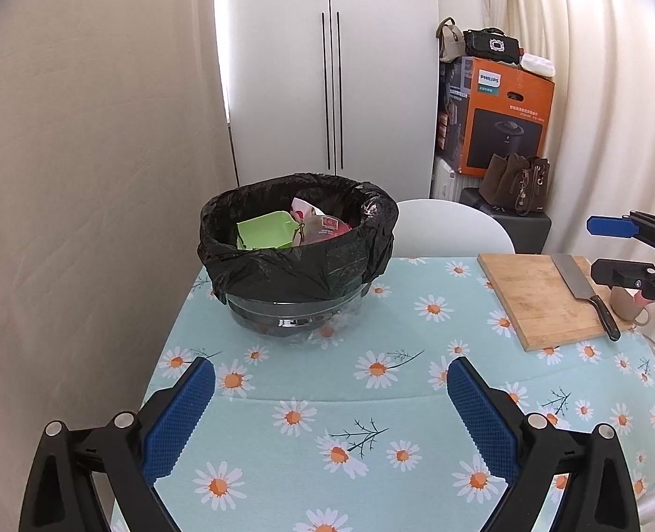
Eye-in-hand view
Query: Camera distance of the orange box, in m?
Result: Looks like 0.918 metres.
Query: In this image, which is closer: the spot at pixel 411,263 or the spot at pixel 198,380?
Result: The spot at pixel 198,380 is in front.
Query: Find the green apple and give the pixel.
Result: No green apple in view, so I can't say.
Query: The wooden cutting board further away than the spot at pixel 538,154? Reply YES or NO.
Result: NO.
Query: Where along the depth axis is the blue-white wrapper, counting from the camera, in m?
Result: I'd need a view that shows the blue-white wrapper, and this one doesn't.
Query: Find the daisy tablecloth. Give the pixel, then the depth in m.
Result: 378,424, 0.311 metres
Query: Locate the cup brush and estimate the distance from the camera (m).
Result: I don't see the cup brush anywhere in the frame.
